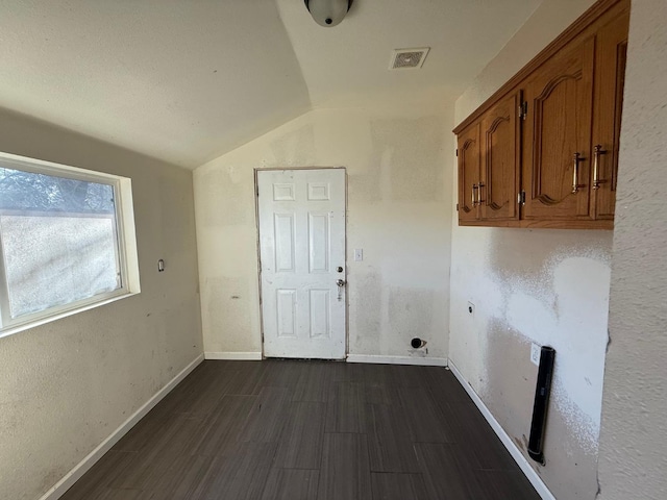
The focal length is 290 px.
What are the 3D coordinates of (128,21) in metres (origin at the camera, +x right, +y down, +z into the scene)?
(-0.83, -0.93, 1.17)

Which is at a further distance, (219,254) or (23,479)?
(219,254)

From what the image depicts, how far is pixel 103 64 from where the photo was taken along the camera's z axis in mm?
1311

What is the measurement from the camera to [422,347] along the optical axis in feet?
9.70

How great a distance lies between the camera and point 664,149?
404 millimetres

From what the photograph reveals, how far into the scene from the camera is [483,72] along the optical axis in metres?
2.15

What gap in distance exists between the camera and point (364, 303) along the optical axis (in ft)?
9.77

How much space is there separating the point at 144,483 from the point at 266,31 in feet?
8.60

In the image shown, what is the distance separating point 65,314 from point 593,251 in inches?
108

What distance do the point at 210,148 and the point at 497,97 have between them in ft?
7.53

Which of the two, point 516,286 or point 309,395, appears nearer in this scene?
point 516,286

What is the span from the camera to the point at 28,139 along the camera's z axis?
1465mm

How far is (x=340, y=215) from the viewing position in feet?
9.54

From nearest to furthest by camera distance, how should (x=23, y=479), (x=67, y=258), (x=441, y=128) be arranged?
(x=23, y=479) < (x=67, y=258) < (x=441, y=128)

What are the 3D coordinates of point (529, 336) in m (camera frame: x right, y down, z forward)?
(1.13, 0.50, 1.66)

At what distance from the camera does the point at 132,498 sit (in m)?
1.59

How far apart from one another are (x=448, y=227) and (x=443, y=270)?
0.43m

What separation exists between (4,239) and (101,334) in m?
0.77

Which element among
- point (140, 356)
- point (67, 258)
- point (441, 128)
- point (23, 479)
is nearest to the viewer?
point (23, 479)

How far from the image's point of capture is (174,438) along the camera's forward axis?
2018mm

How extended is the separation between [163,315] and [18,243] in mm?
1185

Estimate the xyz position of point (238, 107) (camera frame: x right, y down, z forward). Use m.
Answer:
(-0.71, -1.06, 2.15)

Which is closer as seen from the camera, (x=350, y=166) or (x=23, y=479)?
(x=23, y=479)
